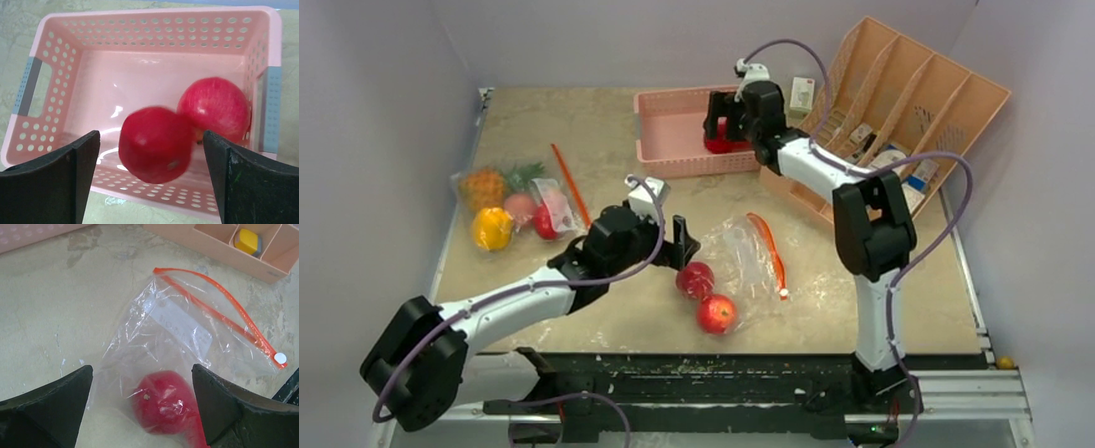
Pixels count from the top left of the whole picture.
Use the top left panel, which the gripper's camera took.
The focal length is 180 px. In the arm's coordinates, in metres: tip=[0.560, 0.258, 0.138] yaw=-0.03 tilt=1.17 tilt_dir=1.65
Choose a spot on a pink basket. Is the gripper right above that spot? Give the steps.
Pink basket: at (154, 16)
Where the gripper would land: (151, 133)
Offset right in the image ≈ -0.004 m
Offset up in the image ≈ 0.145 m
Image right, in the arm's axes = (cos(yaw), sin(yaw)) = (cos(-0.03), sin(-0.03)) = (1.000, -0.030)
Image up, in the arm's axes = (-sin(yaw), cos(yaw)) = (0.030, 1.000)
Move = offset right × image right + offset up × image up = -0.004 × (1.000, -0.030) + 0.145 × (0.030, 1.000) = (0.000, 0.145) m
New position = tip + move = (0.560, 0.258) + (0.000, 0.145) = (0.560, 0.403) m
Distance to move = √(0.000² + 0.145²) = 0.145 m
Lined up (within 0.02 m)? 0.145 ≥ 0.02, so no
